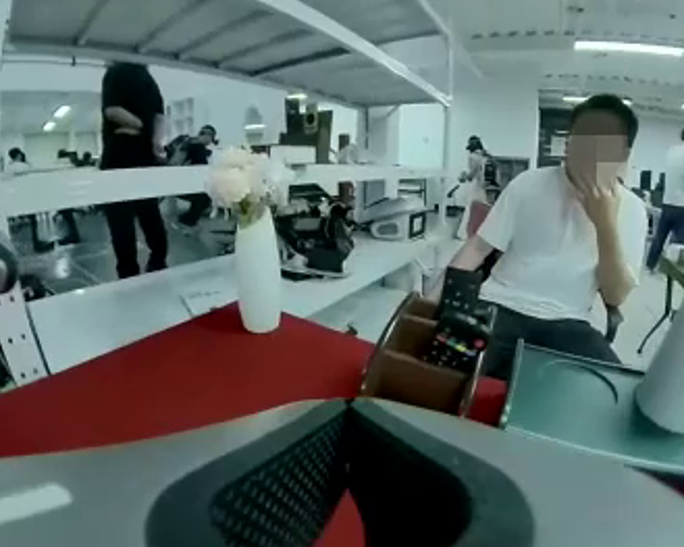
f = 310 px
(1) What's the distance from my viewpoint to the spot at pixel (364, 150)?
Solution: 2.021 m
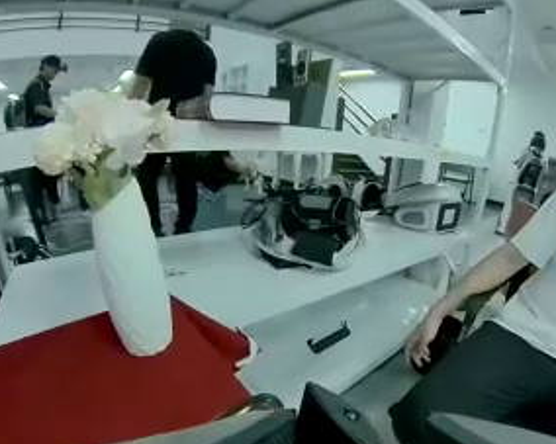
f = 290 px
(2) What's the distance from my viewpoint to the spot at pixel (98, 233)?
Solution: 0.314 m
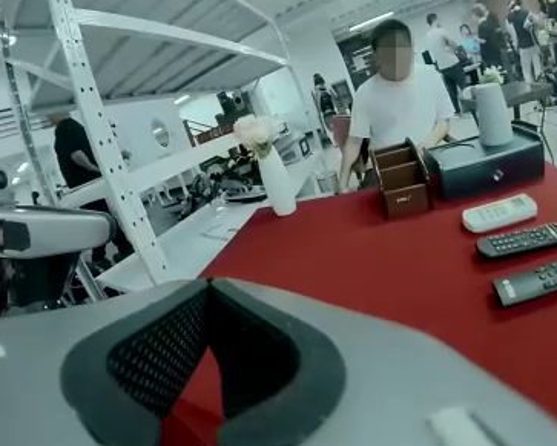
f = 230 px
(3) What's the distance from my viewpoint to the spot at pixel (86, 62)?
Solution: 0.294 m
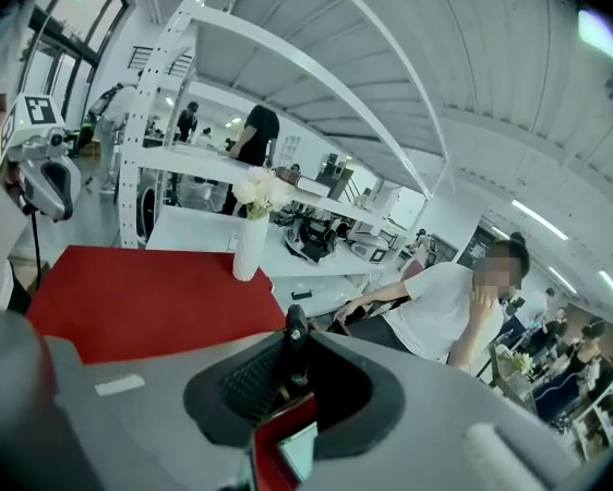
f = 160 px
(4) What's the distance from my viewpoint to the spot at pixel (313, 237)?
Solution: 1.251 m
